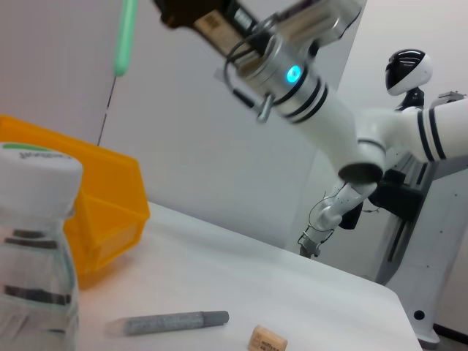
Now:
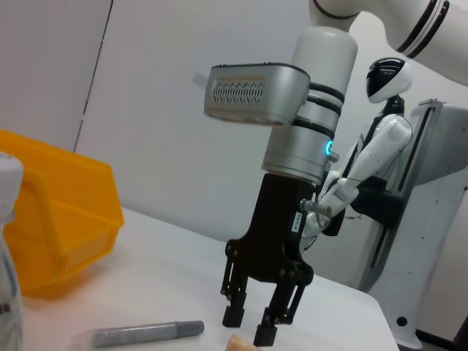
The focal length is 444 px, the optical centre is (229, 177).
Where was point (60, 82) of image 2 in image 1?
[85, 78]
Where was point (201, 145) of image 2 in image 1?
[222, 140]
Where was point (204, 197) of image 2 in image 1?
[224, 191]
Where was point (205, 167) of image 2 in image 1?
[225, 161]
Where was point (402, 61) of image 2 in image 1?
[422, 53]
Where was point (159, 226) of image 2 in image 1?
[181, 219]
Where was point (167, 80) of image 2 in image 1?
[189, 76]
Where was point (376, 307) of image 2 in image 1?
[394, 299]
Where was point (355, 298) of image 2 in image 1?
[375, 291]
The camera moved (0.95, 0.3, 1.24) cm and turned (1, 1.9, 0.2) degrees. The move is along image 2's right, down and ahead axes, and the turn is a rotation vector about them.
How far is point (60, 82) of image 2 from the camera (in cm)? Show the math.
Same point in image 1: (85, 78)
Lens distortion: small
With the camera's turn undone = (85, 78) rotated by (-1, -1.9, -0.2) degrees = (69, 86)
Shift in x = 69 - 60 = 9 px, too small to triangulate
Estimated depth ~ 72.8 cm
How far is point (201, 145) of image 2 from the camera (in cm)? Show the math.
Same point in image 1: (222, 140)
Lens distortion: small
With the camera's turn undone = (222, 140) rotated by (-1, -1.9, -0.2) degrees = (207, 148)
Shift in x = 207 - 201 = 6 px, too small to triangulate
Estimated depth ~ 80.2 cm
